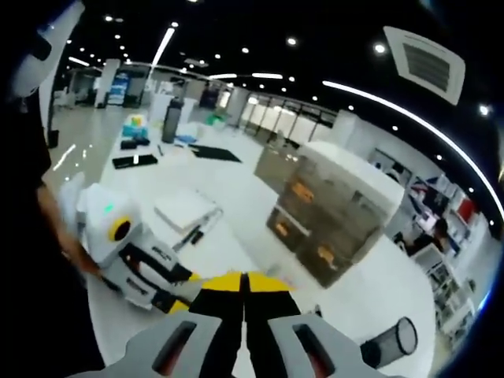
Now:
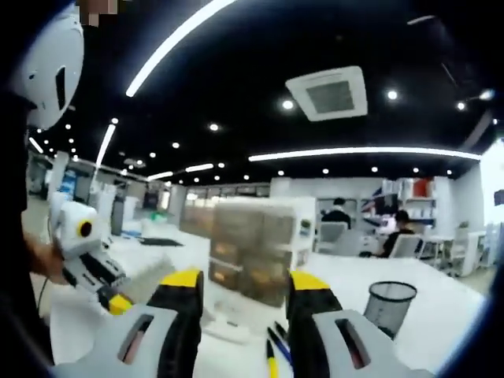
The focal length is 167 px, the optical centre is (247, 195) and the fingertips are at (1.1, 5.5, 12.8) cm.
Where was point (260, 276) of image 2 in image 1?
[327, 253]
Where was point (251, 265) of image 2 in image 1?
[322, 236]
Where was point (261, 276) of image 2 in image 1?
[328, 253]
